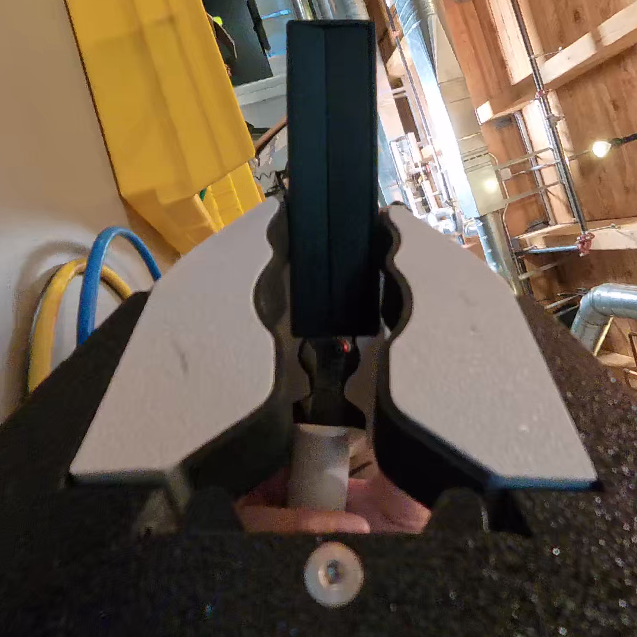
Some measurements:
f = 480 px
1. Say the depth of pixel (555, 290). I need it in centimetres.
Somewhere near 448.9cm.
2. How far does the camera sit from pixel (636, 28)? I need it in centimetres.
Close to 227.8cm.
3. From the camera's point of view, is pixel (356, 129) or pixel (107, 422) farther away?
Pixel (356, 129) lies farther out.
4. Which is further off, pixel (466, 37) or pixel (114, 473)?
I'd go with pixel (466, 37).
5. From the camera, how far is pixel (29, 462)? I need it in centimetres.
Maybe 6.8cm.
